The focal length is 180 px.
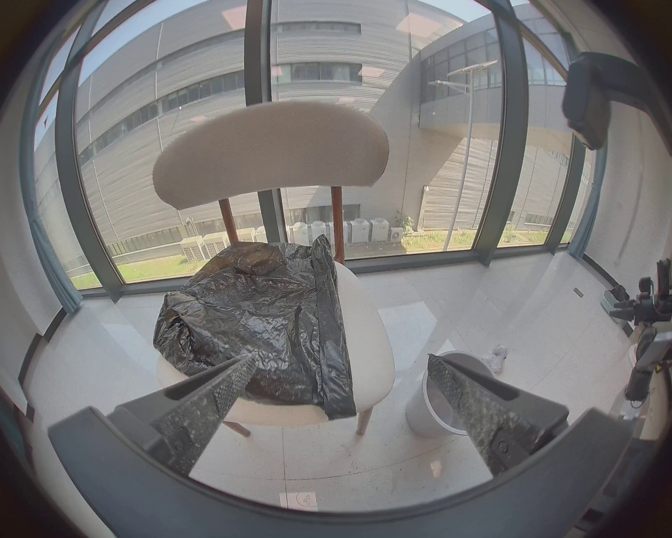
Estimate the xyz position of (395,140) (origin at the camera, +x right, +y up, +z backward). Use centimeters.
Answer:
(27.2, 59.1, -69.7)

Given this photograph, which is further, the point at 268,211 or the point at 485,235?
the point at 485,235

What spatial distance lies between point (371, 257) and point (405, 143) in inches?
24.51

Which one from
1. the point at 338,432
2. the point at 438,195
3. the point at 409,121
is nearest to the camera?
the point at 338,432

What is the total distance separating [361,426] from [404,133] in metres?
1.09

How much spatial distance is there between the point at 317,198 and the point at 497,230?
1.17 meters

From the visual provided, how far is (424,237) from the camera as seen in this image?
1026 millimetres

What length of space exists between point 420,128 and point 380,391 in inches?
39.82

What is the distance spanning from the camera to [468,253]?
1.13 meters

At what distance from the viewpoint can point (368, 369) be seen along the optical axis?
0.749 ft

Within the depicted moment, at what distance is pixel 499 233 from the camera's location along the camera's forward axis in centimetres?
94.6

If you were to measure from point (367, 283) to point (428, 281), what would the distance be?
36.8 centimetres

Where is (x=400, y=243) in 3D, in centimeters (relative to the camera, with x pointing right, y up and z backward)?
(37.9, 14.7, -101.7)

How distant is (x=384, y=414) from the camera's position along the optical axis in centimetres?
47.9

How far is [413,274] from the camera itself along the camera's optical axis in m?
1.04

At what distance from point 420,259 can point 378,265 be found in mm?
294

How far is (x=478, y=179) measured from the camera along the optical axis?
2.871 feet

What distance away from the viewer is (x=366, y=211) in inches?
34.32

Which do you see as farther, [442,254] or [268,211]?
[442,254]

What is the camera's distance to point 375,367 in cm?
23.3

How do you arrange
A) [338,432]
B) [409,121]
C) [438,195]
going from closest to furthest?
1. [338,432]
2. [409,121]
3. [438,195]

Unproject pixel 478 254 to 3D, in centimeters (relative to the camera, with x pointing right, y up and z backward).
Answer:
(105.0, 10.5, -111.3)

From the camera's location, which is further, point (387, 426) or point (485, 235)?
point (485, 235)
